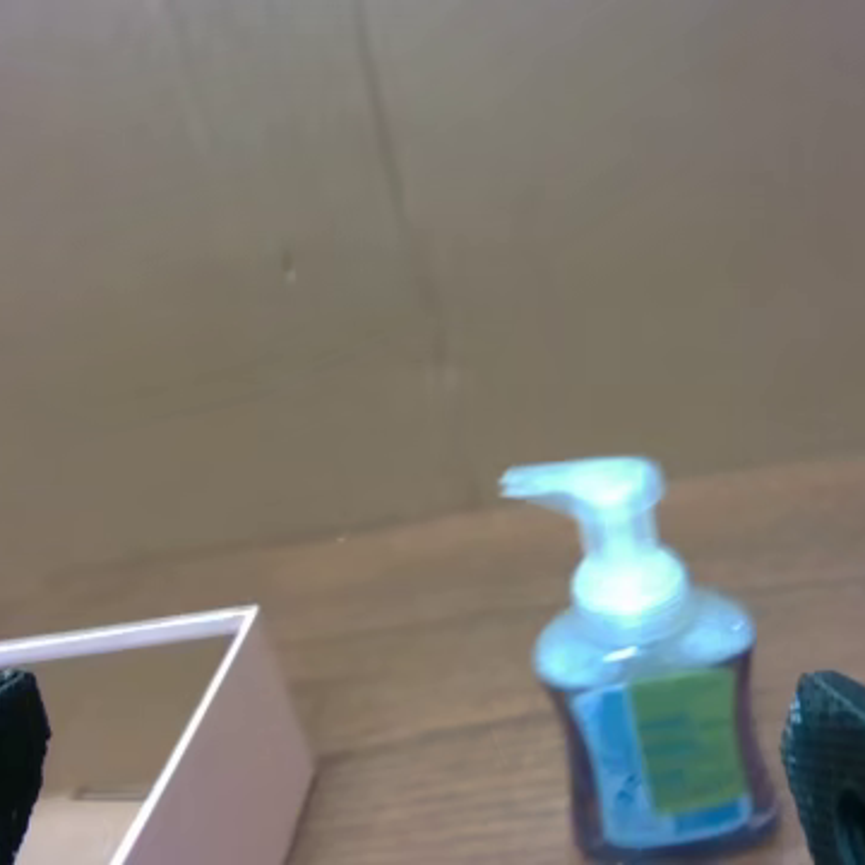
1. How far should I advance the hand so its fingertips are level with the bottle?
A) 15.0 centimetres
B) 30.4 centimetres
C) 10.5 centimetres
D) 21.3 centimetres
A)
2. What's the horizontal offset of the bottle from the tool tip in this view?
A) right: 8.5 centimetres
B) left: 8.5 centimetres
A)
